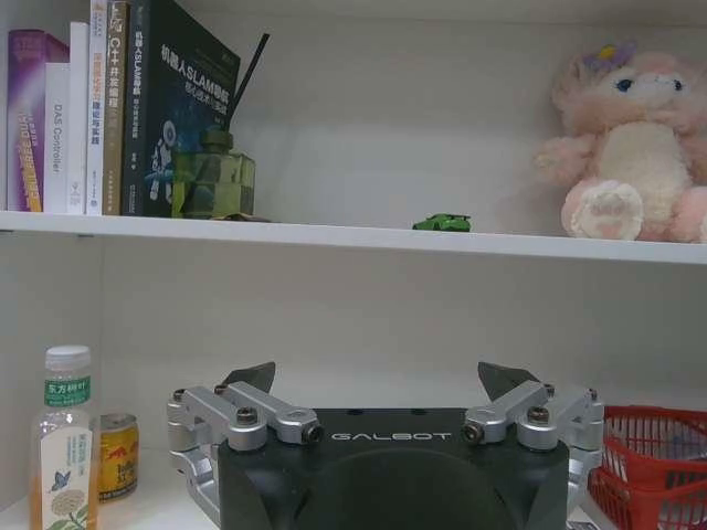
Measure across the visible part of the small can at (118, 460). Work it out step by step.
Physical span ≈ 9.9 cm
Opposite edges: (117, 497), (120, 414)
Apparent span = sqrt((120 - 117)^2 + (497 - 414)^2) = 83 px
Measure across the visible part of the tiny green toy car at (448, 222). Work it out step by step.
Physical span ≈ 5.9 cm
Opposite edges: (419, 222), (470, 222)
Apparent span = 470 - 419 = 51 px
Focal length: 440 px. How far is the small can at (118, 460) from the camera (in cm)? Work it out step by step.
Distance from the camera = focal length * physical span / apparent span = 440 * 9.9 / 83 = 52.5 cm
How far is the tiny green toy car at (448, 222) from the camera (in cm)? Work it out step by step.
Distance from the camera = focal length * physical span / apparent span = 440 * 5.9 / 51 = 50.9 cm
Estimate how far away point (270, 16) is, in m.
0.634
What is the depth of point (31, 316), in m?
0.528
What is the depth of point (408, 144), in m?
0.636
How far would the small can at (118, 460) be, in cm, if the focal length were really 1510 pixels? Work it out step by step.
Distance from the camera = focal length * physical span / apparent span = 1510 * 9.9 / 83 = 180.1 cm
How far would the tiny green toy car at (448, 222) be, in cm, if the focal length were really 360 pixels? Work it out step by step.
Distance from the camera = focal length * physical span / apparent span = 360 * 5.9 / 51 = 41.6 cm
